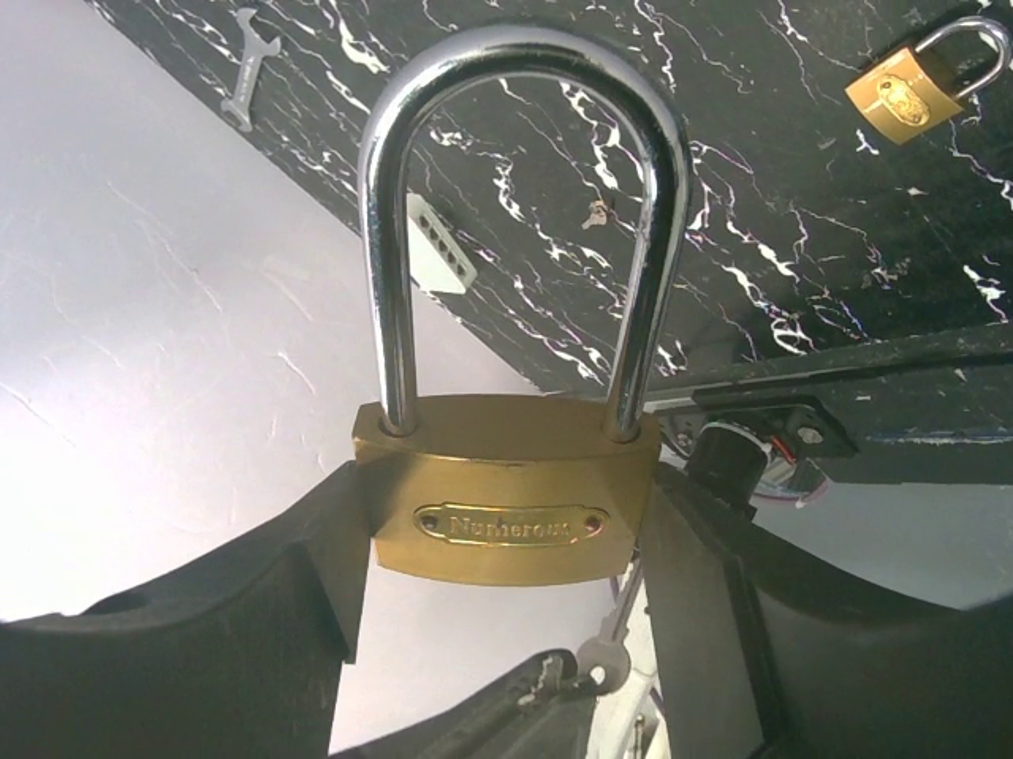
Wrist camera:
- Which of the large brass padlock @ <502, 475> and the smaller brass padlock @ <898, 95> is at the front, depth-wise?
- That would be the large brass padlock.
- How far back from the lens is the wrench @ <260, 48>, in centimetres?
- Looks like 52.6 centimetres.
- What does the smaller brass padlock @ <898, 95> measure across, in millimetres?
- Somewhere near 32 millimetres.
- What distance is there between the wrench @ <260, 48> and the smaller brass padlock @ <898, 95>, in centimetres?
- 45.5 centimetres or so.
